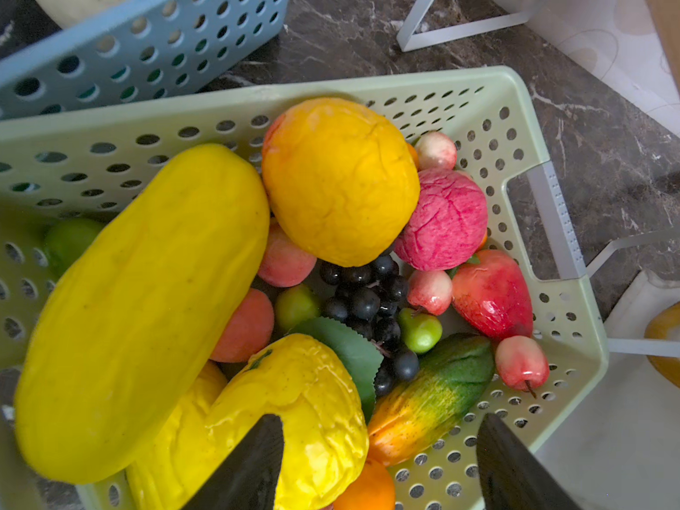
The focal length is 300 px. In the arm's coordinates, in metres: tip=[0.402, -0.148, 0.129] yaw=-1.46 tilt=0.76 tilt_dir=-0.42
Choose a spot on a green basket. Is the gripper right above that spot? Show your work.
Green basket: at (49, 167)
Where the gripper would land: (338, 404)
Gap right in the picture: about -0.108 m
Gap up in the picture: about 0.085 m
Picture right, in the arm's axes = (cos(yaw), sin(yaw)) = (cos(-1.46), sin(-1.46)) = (0.111, -0.994)
Picture up, in the arm's axes = (-sin(yaw), cos(yaw)) = (0.994, 0.111)
Move = gap right * picture right + gap up * picture up = -0.108 * (0.111, -0.994) + 0.085 * (0.994, 0.111) = (0.073, 0.117) m
Target = tip + move = (0.402, -0.148) + (0.073, 0.117) = (0.475, -0.031) m
Distance to move = sqrt(0.073^2 + 0.117^2) = 0.138 m
Lined up (within 0.02 m)? 0.138 >= 0.02, so no
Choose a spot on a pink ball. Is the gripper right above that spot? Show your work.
Pink ball: at (442, 235)
Where the gripper would land: (338, 404)
Gap right in the picture: about 0.070 m
Gap up in the picture: about 0.082 m
Picture right, in the arm's axes = (cos(yaw), sin(yaw)) = (cos(-1.46), sin(-1.46)) = (0.111, -0.994)
Picture up, in the arm's axes = (-sin(yaw), cos(yaw)) = (0.994, 0.111)
Move = gap right * picture right + gap up * picture up = 0.070 * (0.111, -0.994) + 0.082 * (0.994, 0.111) = (0.089, -0.060) m
Target = tip + move = (0.402, -0.148) + (0.089, -0.060) = (0.491, -0.208) m
Distance to move = sqrt(0.089^2 + (-0.060)^2) = 0.107 m
Lined up (within 0.02 m)? 0.107 >= 0.02, so no
